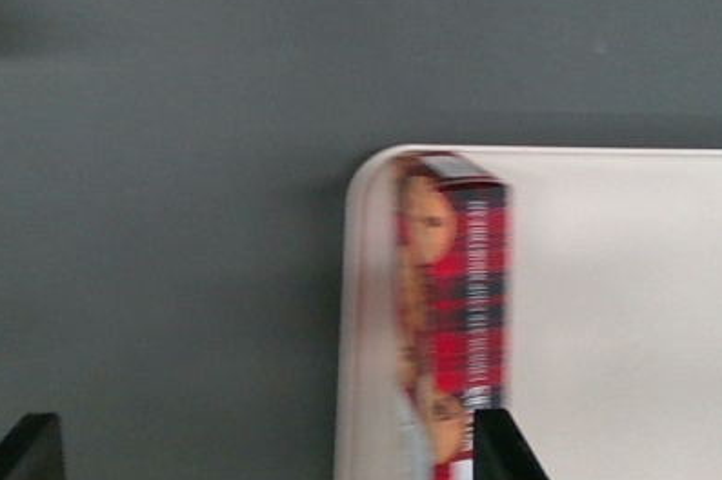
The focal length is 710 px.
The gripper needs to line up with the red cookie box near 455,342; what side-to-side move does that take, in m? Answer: right 0.075
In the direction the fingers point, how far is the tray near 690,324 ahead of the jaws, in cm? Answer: 28.0
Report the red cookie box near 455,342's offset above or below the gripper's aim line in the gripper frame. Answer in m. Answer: down 0.040
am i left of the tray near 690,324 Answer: yes
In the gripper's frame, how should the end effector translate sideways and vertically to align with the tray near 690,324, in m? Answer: right 0.257, then down 0.084
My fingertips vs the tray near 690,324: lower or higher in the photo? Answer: lower
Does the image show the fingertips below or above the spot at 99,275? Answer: below
